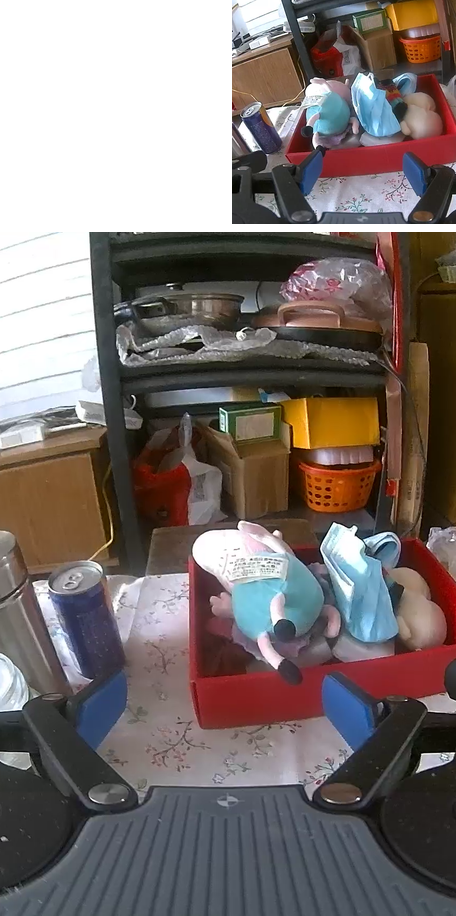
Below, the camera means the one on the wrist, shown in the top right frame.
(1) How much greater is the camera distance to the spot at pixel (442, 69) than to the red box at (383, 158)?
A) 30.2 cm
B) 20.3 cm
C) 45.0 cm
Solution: C
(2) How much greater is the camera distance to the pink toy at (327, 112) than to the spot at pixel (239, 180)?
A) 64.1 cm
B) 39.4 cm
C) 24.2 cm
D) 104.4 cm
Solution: C
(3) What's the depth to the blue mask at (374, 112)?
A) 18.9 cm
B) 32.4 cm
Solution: B
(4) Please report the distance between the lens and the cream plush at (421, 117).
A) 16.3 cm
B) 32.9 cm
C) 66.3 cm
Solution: B
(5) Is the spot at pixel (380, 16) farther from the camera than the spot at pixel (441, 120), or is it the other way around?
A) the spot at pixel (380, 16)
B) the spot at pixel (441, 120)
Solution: A
